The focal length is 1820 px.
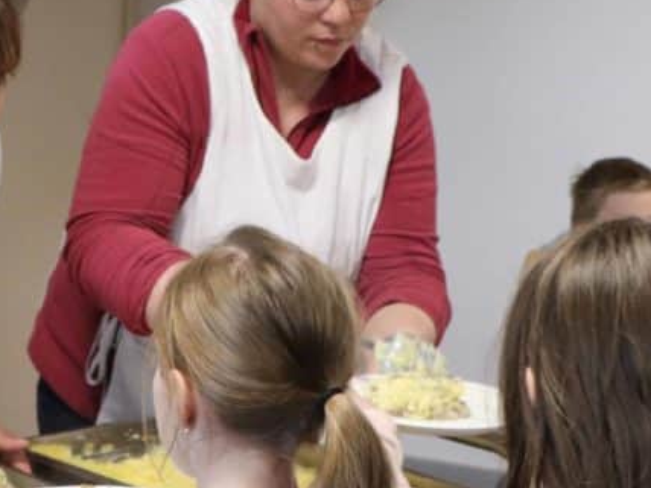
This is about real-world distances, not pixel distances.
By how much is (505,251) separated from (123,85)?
291 centimetres

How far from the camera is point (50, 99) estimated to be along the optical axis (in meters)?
4.72

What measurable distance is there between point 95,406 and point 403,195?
514mm

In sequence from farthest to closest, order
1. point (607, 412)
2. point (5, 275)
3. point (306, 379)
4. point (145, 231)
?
point (5, 275)
point (145, 231)
point (306, 379)
point (607, 412)

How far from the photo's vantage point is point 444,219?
520cm

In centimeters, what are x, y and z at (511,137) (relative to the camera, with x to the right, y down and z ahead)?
(52, -30, 511)

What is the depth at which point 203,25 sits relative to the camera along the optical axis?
238cm

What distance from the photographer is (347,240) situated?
247cm

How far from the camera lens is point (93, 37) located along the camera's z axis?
4.84 m

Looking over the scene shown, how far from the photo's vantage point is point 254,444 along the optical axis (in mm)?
1574

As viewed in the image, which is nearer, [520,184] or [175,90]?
[175,90]

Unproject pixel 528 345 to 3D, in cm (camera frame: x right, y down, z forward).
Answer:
(15, 8, 136)

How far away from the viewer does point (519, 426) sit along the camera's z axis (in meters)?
1.36

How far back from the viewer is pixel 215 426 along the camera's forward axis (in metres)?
1.58

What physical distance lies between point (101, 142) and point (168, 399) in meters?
0.80

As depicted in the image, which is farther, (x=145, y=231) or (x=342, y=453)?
(x=145, y=231)

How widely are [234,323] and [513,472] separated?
0.31m

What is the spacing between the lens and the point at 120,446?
217 cm

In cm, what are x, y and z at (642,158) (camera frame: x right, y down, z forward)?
(87, -23, 499)

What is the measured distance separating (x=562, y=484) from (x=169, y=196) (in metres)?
1.10

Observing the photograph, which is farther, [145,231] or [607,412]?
[145,231]

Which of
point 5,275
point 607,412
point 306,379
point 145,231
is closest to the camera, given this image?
point 607,412

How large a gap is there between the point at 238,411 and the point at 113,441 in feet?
2.15
